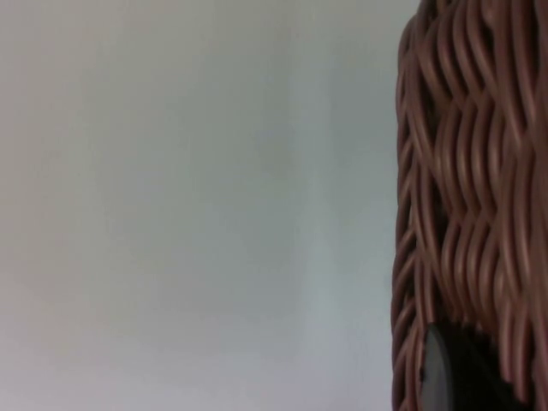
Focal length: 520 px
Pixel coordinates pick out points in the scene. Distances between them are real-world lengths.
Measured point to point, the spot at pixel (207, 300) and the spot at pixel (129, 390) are 0.076 m apart.
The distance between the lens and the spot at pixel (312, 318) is 0.407 m.
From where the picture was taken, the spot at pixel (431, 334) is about 0.109 m away.
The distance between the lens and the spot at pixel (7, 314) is 0.314 m.
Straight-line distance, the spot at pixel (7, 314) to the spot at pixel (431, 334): 0.282 m.
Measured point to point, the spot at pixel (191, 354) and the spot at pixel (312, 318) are 0.098 m apart.
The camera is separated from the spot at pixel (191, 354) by 0.365 m.
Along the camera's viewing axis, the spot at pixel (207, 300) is 0.369 m out.
